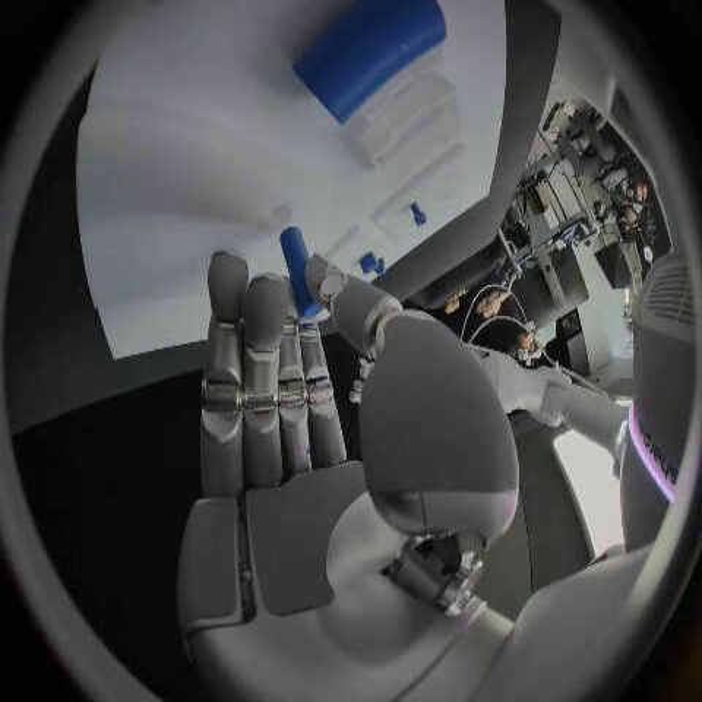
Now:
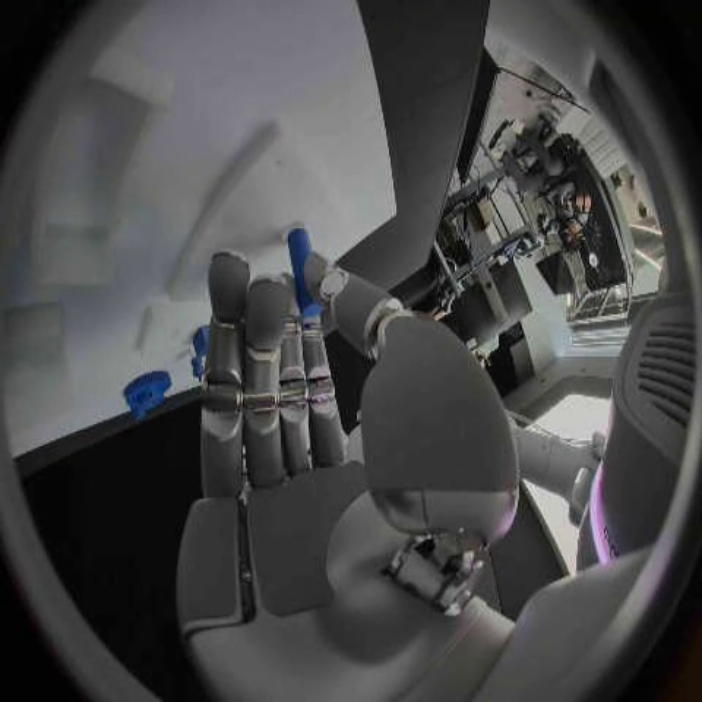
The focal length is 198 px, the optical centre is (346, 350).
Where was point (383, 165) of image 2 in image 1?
[490, 165]
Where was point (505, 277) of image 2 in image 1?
[563, 261]
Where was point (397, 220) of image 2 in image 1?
[486, 199]
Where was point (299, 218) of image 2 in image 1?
[447, 190]
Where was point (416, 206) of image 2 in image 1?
[498, 190]
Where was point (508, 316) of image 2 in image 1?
[566, 302]
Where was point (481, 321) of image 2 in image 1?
[540, 304]
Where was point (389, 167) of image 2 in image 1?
[492, 166]
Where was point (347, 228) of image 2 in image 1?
[462, 201]
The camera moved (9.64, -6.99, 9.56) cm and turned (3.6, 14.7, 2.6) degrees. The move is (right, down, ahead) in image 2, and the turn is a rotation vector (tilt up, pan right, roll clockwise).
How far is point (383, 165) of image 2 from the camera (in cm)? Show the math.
Match in image 1: (490, 165)
Lens distortion: too large to triangulate
Depth by eye: about 12.6 cm
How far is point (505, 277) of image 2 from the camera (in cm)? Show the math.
Match in image 1: (563, 261)
Lens distortion: too large to triangulate
Depth by eye: about 101.3 cm
